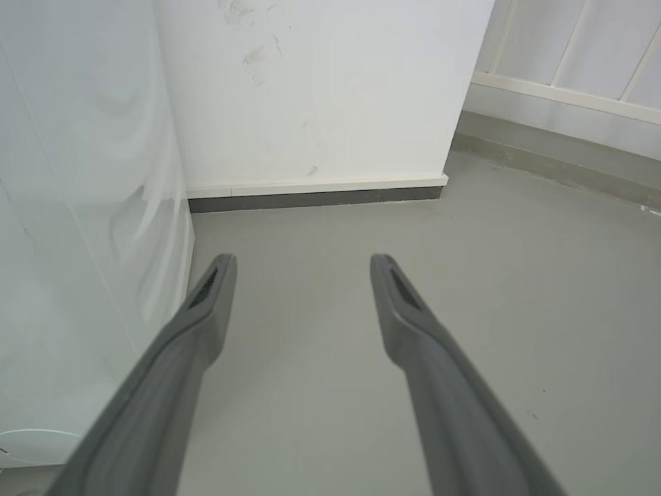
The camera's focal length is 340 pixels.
Length of the straight line joining the point at 176,25 and the floor at 547,311? Answer: 36.1 in
Looking at this photo, would you say the floor at 547,311 is nearer to the camera than the point at 611,470? Answer: No
Please verify whether the lens is less than 8 in from the point at 639,480. Answer: No
Find how much deeper the point at 431,196 is than the point at 176,25 in this image. Answer: 15.4 in
How much distance separates the camera from the point at 171,144? Answer: 24.7 in
Is the separation between the point at 213,432 and the camera under 30 in? Answer: Yes
What's the camera depth reading for the point at 639,381? Answer: 23.7 in
